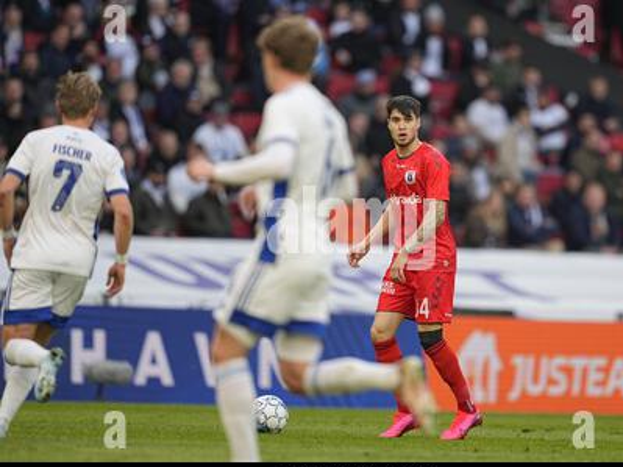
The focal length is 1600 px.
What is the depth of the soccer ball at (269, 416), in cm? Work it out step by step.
Edges: (271, 394), (271, 433)
Actual size ≈ 30.3 cm
Size in the image = 433 - 394 = 39 px
Distance = focal length * actual size / size in the image = 1600 * 30.3 / 39 = 1243.1 cm
